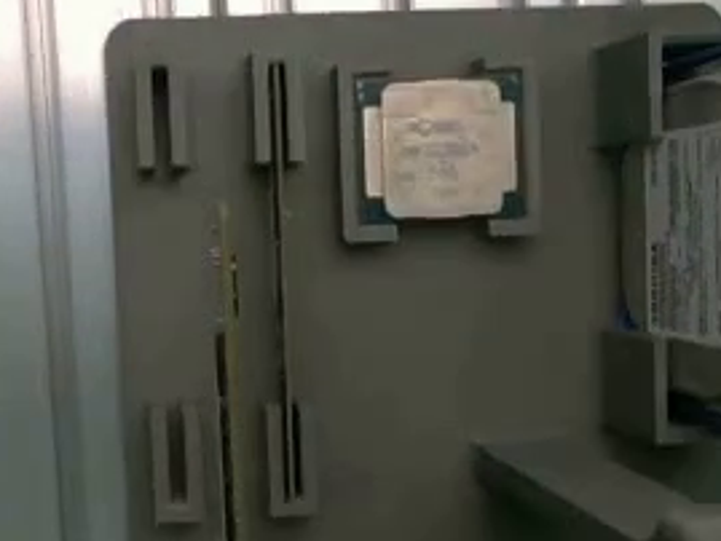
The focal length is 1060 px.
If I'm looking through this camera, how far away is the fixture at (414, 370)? 14 inches
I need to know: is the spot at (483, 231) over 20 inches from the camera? No
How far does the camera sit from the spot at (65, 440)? 13 inches
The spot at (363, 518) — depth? 14 inches
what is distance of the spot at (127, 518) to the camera 14 inches
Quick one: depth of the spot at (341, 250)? 14 inches
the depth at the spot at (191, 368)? 13 inches
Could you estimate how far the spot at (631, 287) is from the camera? 14 inches
